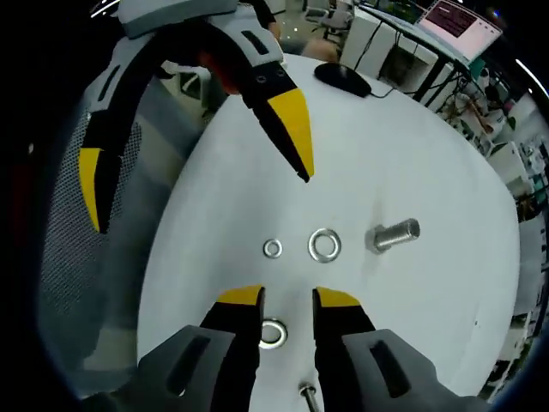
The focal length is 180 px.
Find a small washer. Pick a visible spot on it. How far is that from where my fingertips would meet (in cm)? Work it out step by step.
Where the fingertips would meet: pixel (286, 293), depth ≈ 12.5 cm
Small washer: pixel (321, 257), depth ≈ 17.8 cm
Ahead = object depth - fingertip depth = 17.8 - 12.5 = 5.3 cm
Right of the fingertips ≈ 3.7 cm
Down from the fingertips ≈ -1.3 cm
Straight-line distance = √(ahead² + right² + down²) = √(5.3² + 3.7² + (-1.3)²) = 6.6 cm
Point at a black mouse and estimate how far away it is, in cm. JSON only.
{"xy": [336, 75], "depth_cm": 25.0}
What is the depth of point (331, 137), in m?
0.23
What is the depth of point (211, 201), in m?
0.19
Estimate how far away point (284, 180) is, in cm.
20.2
